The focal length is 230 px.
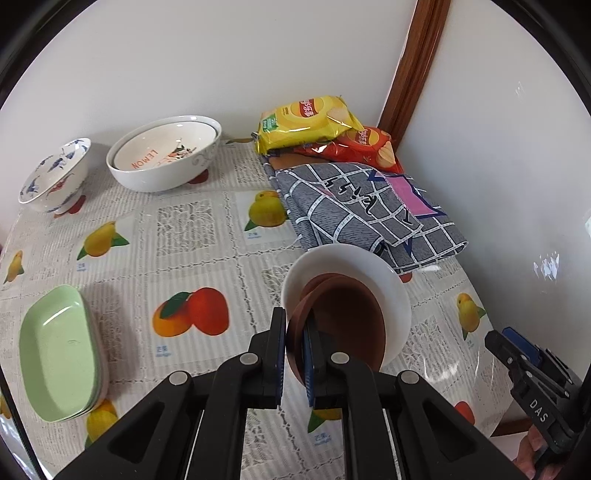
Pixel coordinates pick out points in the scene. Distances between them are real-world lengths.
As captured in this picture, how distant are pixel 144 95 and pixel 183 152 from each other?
157 mm

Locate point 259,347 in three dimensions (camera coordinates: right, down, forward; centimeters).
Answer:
(-1.3, 3.7, 8.7)

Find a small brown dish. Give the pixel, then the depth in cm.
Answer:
(343,325), 13.7 cm

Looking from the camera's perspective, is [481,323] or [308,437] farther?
[481,323]

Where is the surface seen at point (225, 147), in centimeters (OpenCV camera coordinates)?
(-13.2, -21.7, 39.9)

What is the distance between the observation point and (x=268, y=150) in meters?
0.373

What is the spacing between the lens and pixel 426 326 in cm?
24.4

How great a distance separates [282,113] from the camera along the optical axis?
35.1cm

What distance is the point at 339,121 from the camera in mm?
322

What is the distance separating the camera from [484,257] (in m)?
0.364

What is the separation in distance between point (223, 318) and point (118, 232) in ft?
0.636

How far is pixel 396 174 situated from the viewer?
365 millimetres

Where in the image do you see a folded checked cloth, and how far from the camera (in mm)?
(362, 207), 301 mm

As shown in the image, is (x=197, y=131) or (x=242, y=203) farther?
(x=197, y=131)

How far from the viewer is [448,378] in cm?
20.5

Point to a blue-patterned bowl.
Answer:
(55, 178)

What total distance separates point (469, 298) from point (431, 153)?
1.186ft

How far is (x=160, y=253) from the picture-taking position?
0.799 ft

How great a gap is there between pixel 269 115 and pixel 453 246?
1.247 ft

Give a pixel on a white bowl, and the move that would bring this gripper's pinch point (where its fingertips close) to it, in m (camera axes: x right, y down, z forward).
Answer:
(383, 280), offset (0.092, -0.011, 0.082)

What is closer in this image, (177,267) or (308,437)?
(308,437)
